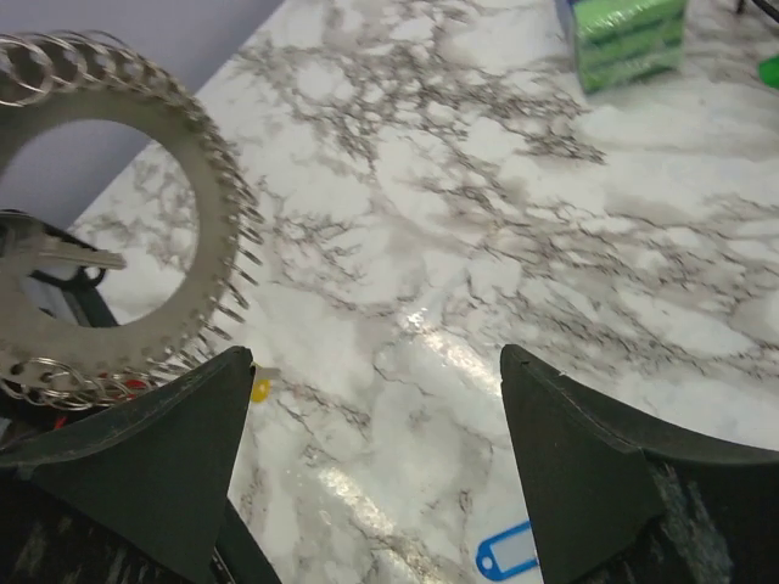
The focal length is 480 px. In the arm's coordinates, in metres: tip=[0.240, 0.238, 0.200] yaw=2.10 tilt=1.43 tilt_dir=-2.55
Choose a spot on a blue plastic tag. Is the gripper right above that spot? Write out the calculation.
Blue plastic tag: pixel (506, 554)
Going straight down, the gripper lands at: (494, 469)
Gap right in the image ≈ 0.002 m
Gap up in the image ≈ -0.046 m
Image right, in the arm's axes = (cos(yaw), sin(yaw)) = (cos(2.10), sin(2.10)) = (-0.505, 0.863)
Image up, in the arm's axes = (-sin(yaw), cos(yaw)) = (-0.863, -0.505)
Move = gap right · image right + gap up · image up = 0.002 · (-0.505, 0.863) + (-0.046) · (-0.863, -0.505) = (0.039, 0.025) m
Target = tip + move = (0.240, 0.238) + (0.039, 0.025) = (0.279, 0.263) m
Length of the move = √(0.039² + 0.025²) = 0.046 m
Lined up (within 0.02 m)? 0.046 ≥ 0.02, so no
